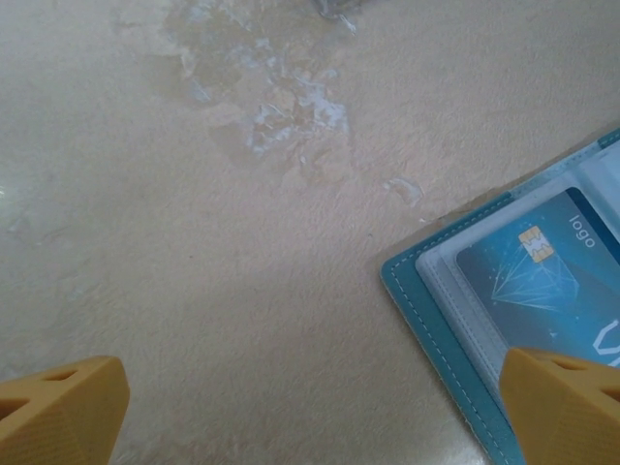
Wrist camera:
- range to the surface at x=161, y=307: 133 mm.
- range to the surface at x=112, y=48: 157 mm.
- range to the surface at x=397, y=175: 146 mm.
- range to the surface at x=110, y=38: 158 mm.
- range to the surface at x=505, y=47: 160 mm.
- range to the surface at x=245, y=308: 134 mm.
